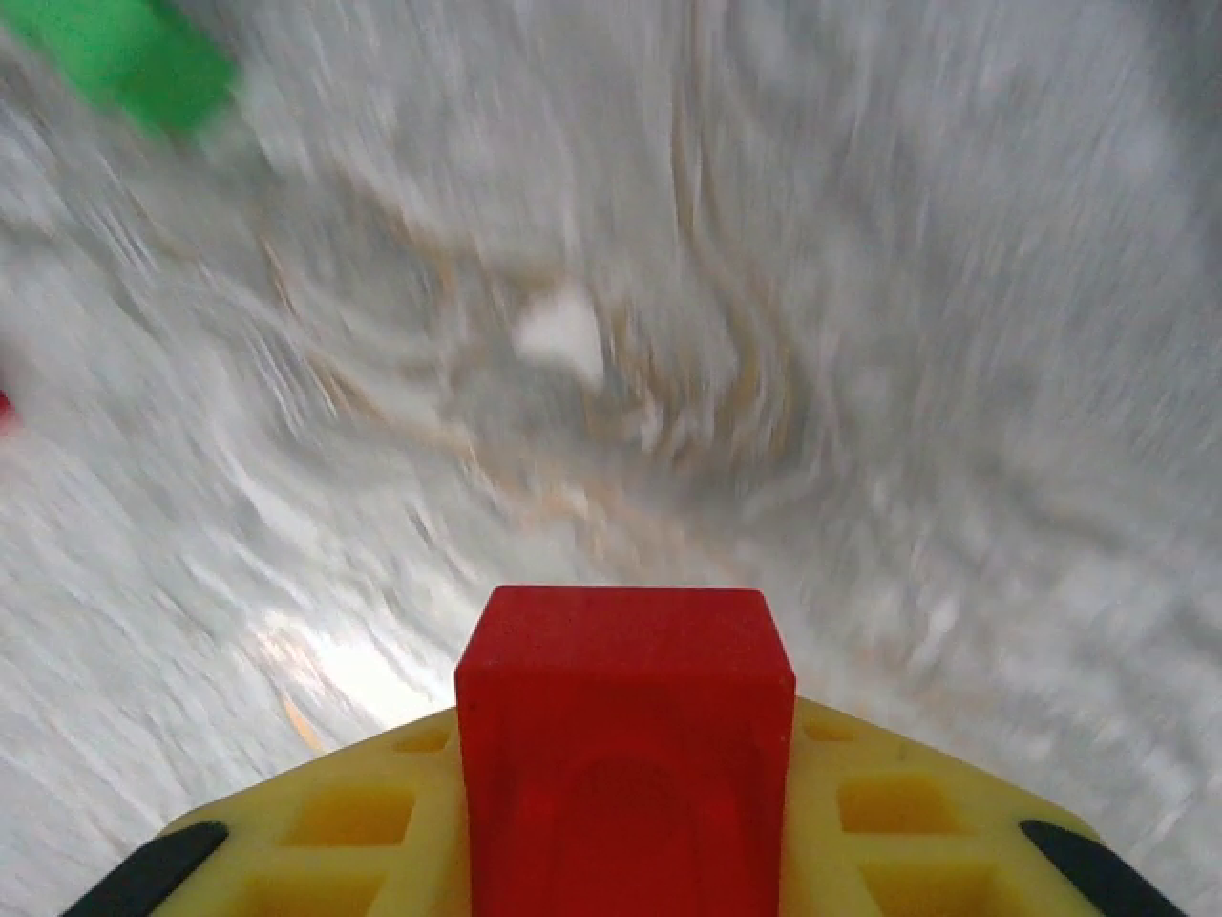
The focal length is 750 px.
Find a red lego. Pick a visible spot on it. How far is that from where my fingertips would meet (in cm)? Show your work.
Where the fingertips would meet: pixel (622, 741), depth ≈ 9.3 cm
Red lego: pixel (625, 715), depth ≈ 6.9 cm
Ahead = object depth - fingertip depth = 6.9 - 9.3 = -2.4 cm
Right of the fingertips ≈ 0.0 cm
Down from the fingertips ≈ -1.2 cm
Total distance = √(ahead² + right² + down²) = √((-2.4)² + 0.0² + (-1.2)²) = 2.7 cm
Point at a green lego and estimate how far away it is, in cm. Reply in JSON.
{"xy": [128, 56], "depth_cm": 14.1}
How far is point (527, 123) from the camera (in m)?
0.16
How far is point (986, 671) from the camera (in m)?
0.16
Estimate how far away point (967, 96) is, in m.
0.16
